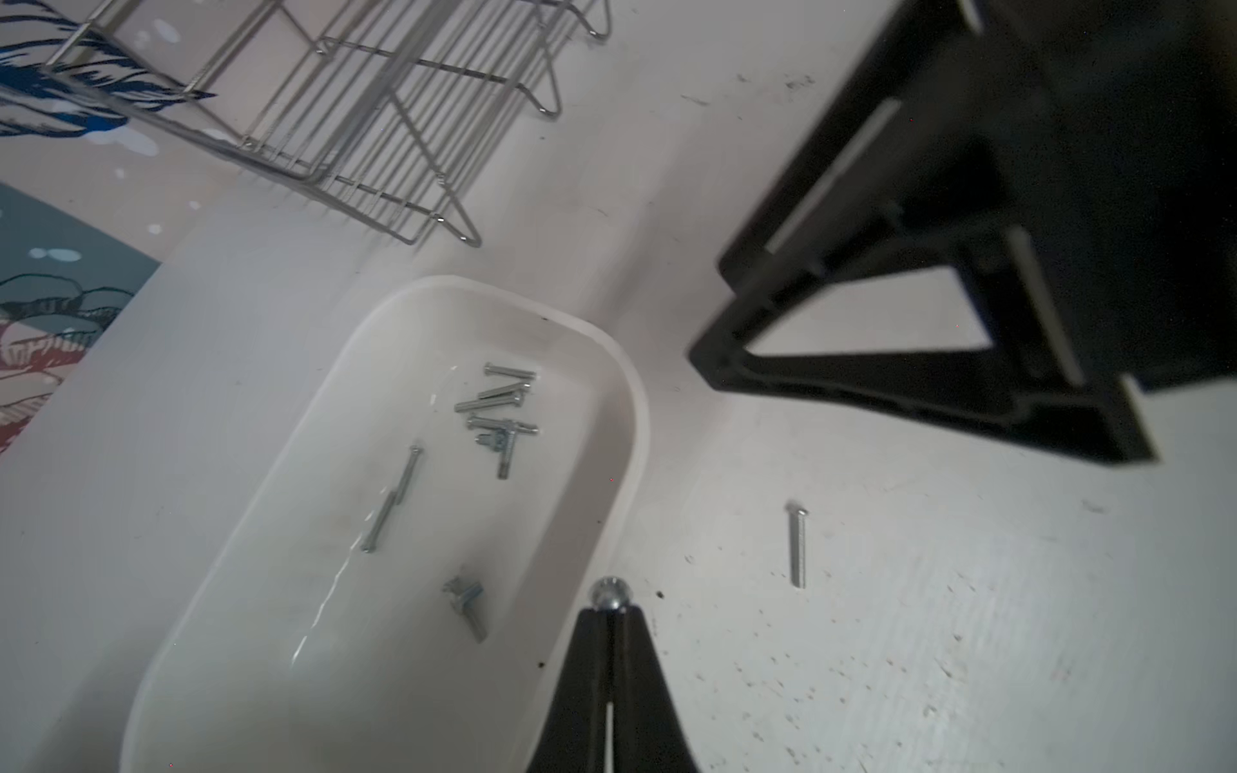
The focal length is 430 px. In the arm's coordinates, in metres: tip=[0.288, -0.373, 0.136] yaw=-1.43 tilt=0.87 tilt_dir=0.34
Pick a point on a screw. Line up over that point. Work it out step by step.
Screw: pixel (609, 596)
Spot straight below the gripper: (670, 590)
Offset right in the image ≈ -0.001 m
Offset up in the image ≈ 0.004 m
Image right, in the arm's axes = (cos(yaw), sin(yaw)) = (cos(-1.43), sin(-1.43)) = (0.140, -0.990)
Image up, in the arm's axes = (-sin(yaw), cos(yaw)) = (0.990, 0.140)
Move = offset right * image right + offset up * image up = -0.001 * (0.140, -0.990) + 0.004 * (0.990, 0.140) = (0.004, 0.002) m
Target = tip + move = (0.288, -0.373) + (0.004, 0.002) = (0.292, -0.371) m
Length of the move = sqrt(0.004^2 + 0.002^2) = 0.004 m
Already lined up (within 0.02 m)? 0.004 < 0.02, so yes
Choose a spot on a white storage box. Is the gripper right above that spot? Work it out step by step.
White storage box: pixel (636, 415)
Spot straight below the gripper: (670, 590)
Offset right in the image ≈ -0.003 m
Offset up in the image ≈ 0.062 m
Image right, in the arm's axes = (cos(yaw), sin(yaw)) = (cos(-1.43), sin(-1.43)) = (0.140, -0.990)
Image up, in the arm's axes = (-sin(yaw), cos(yaw)) = (0.990, 0.140)
Move = offset right * image right + offset up * image up = -0.003 * (0.140, -0.990) + 0.062 * (0.990, 0.140) = (0.061, 0.012) m
Target = tip + move = (0.288, -0.373) + (0.061, 0.012) = (0.349, -0.361) m
Length of the move = sqrt(0.061^2 + 0.012^2) = 0.062 m
Lined up (within 0.02 m)? 0.062 >= 0.02, so no
